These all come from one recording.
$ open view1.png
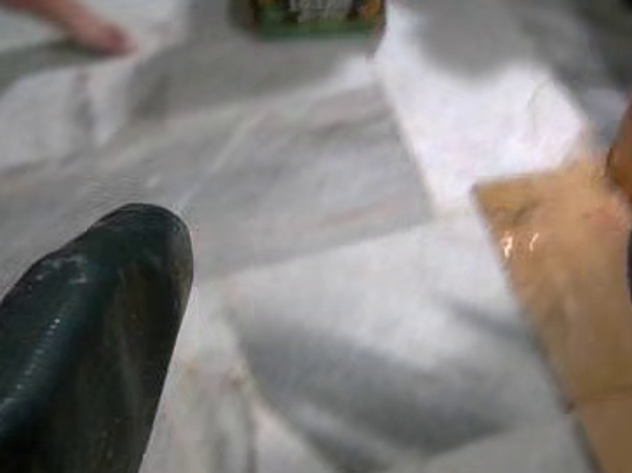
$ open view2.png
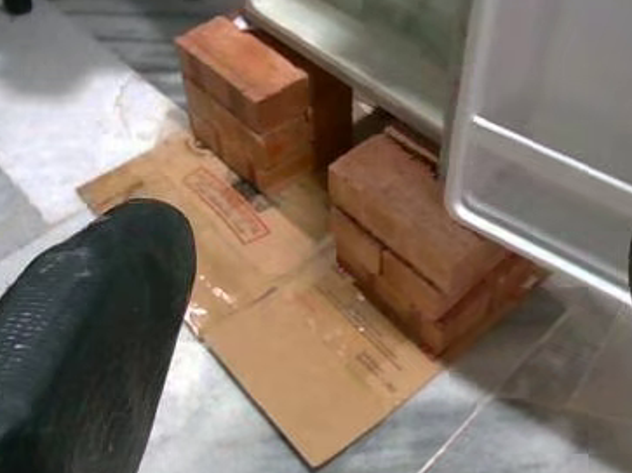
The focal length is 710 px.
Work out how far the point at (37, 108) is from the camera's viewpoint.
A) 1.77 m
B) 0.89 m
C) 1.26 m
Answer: C)
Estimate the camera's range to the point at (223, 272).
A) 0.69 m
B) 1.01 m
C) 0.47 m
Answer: B)
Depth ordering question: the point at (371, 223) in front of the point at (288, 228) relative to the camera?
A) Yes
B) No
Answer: A)
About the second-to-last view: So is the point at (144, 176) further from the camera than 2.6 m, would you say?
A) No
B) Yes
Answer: A)
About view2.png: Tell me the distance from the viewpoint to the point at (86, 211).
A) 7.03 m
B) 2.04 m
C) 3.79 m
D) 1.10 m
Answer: D)
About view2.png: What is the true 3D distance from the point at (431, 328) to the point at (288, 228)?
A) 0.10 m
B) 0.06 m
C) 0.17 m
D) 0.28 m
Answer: D)
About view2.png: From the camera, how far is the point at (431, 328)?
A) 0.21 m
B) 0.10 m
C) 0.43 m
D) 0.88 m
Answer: D)
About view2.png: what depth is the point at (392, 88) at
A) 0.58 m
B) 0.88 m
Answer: B)
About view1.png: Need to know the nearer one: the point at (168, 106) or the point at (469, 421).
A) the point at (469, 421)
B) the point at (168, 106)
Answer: A)
